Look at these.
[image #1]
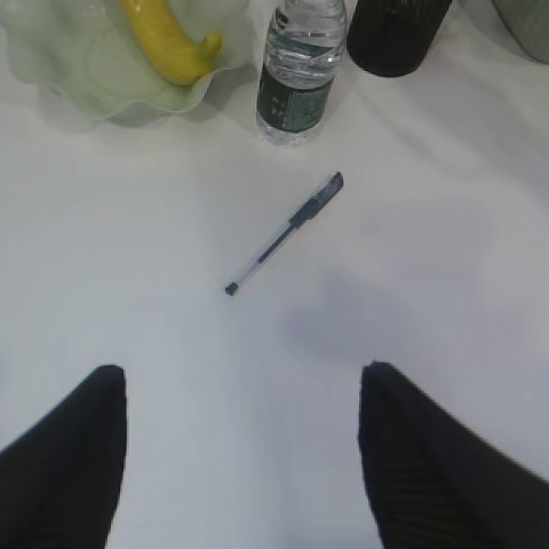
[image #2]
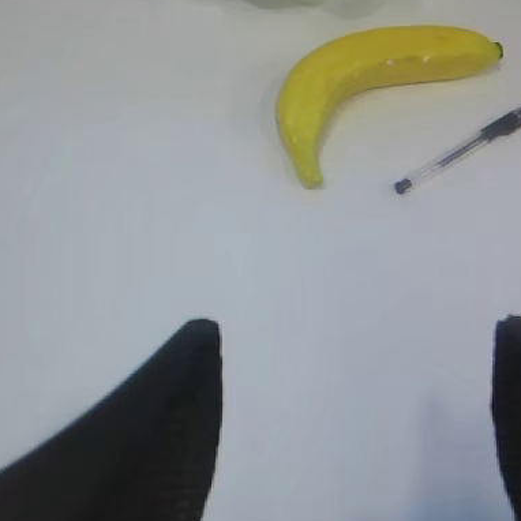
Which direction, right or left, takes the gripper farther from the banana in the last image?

left

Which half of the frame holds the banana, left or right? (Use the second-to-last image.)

left

